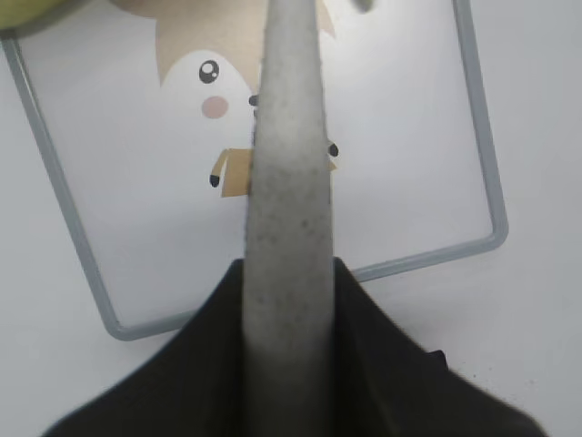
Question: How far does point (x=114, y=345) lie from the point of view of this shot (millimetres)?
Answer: ~259 millimetres

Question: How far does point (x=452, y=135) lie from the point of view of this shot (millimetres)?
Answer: ~224 millimetres

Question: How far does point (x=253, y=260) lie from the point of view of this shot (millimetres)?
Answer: ~87 millimetres

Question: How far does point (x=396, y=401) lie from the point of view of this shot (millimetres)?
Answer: ~62 millimetres

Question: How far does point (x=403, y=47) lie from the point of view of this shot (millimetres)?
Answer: ~216 millimetres

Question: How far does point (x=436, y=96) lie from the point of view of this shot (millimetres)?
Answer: ~220 millimetres

